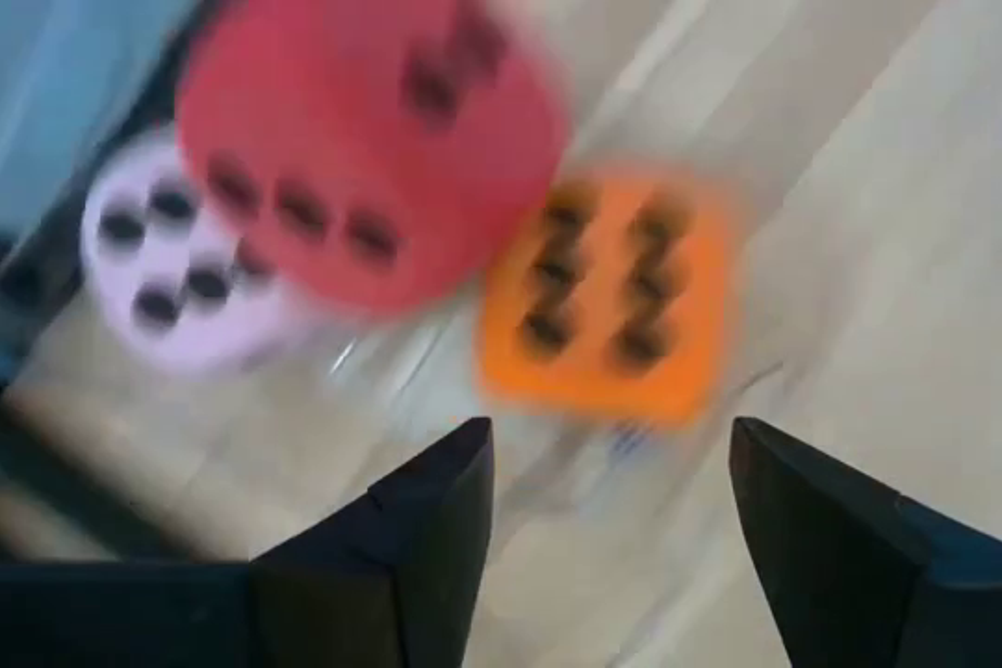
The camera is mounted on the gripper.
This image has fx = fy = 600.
**Quick check: is the orange die at column 605, row 295 narrow enough for fingers that open to 40 millimeters?**
no

**In the picture, is the orange die at column 605, row 295 further left or further right than the red die at column 373, row 117?**
right

**Seen in the photo, is the pale pink die at column 201, row 307 positioned left or right of the red die at column 373, row 117?**
left

**The red die at column 373, row 117 stays where it is. Does the orange die at column 605, row 295 need to move up or down in the image to get there?**
up

**Which direction on screen, down or up, brings the red die at column 373, row 117 to the pale pink die at column 201, row 307?**
down

